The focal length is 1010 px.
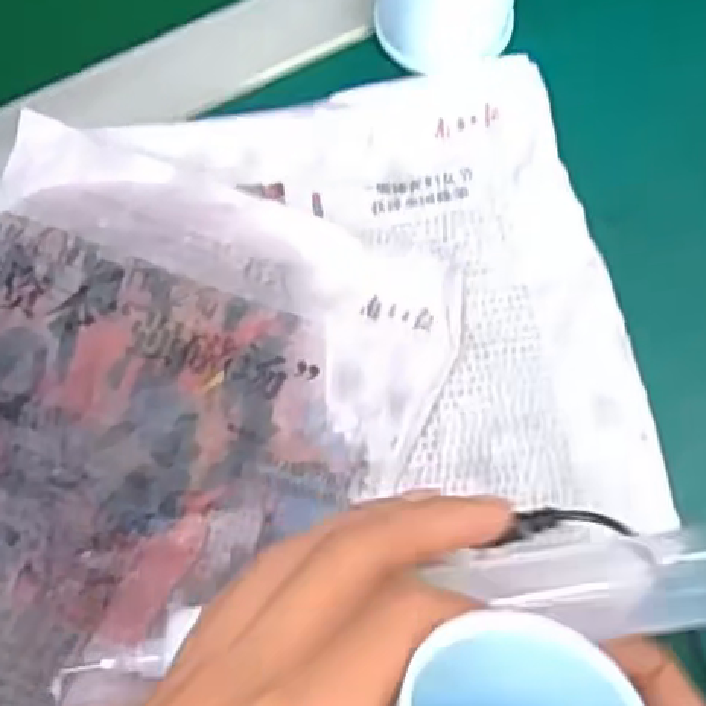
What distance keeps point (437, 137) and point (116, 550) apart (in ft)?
0.628

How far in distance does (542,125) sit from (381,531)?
0.199 m

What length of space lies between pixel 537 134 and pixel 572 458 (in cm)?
12.5

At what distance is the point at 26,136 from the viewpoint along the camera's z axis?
1.179 ft

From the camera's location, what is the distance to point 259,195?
1.243 ft

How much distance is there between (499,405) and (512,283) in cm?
4.6

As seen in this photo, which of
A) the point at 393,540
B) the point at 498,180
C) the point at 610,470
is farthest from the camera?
the point at 498,180

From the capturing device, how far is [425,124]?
0.389 metres

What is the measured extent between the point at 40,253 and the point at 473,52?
180 millimetres

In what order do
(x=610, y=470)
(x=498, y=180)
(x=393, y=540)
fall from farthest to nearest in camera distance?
(x=498, y=180) → (x=610, y=470) → (x=393, y=540)

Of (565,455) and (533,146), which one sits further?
(533,146)

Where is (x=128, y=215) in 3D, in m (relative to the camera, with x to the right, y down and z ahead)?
(-0.079, -0.049, 0.359)

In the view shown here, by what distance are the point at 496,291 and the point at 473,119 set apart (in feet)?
0.241

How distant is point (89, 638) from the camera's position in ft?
1.028

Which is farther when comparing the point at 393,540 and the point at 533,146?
the point at 533,146

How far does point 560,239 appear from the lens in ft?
1.198

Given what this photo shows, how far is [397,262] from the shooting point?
1.189 feet

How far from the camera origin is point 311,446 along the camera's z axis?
1.109ft

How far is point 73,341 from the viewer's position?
0.351 m

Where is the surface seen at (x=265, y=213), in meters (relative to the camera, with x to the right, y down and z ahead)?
(-0.032, -0.050, 0.367)

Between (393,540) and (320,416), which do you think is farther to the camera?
(320,416)

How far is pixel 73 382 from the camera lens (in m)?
0.346

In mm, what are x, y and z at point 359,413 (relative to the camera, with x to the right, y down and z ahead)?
(2, 20, 343)
